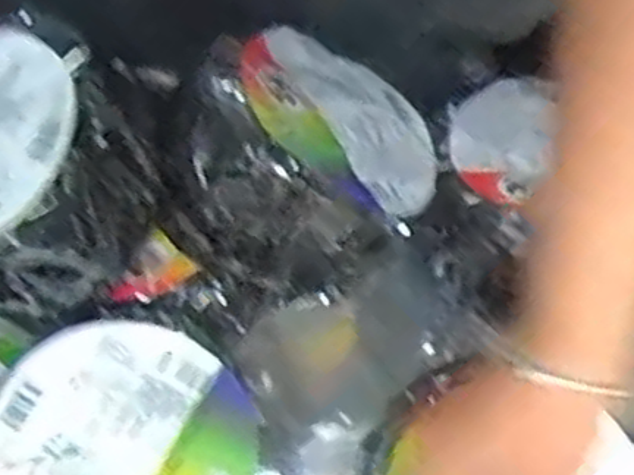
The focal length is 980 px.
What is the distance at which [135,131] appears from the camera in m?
0.564

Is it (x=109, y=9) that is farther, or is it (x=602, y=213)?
(x=109, y=9)

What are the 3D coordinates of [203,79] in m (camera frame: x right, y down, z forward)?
(-0.070, -0.096, 0.599)

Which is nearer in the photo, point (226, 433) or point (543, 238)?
point (543, 238)

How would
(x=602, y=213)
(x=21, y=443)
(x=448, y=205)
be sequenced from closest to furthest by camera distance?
(x=602, y=213), (x=21, y=443), (x=448, y=205)

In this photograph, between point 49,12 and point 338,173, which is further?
point 49,12

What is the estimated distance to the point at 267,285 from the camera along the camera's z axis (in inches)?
24.14

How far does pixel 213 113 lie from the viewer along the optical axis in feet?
1.926

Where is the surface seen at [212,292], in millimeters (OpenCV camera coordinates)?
(-69, 36, 644)

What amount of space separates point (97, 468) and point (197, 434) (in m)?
0.058

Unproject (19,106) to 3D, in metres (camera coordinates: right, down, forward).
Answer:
(-0.171, -0.076, 0.561)

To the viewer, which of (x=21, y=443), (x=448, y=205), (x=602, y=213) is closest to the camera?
(x=602, y=213)

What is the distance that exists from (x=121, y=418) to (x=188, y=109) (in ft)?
0.613

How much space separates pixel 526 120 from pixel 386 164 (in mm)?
123

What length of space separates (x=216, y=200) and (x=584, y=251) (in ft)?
0.901

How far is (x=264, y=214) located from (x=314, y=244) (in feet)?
0.124

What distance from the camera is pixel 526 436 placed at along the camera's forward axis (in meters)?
0.398

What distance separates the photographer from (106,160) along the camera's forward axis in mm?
547

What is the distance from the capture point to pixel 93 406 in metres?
0.560

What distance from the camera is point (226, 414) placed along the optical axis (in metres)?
0.561

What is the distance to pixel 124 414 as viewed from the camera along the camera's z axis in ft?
1.826

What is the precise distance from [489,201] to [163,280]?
225 mm

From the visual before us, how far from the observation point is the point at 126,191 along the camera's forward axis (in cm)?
56.1
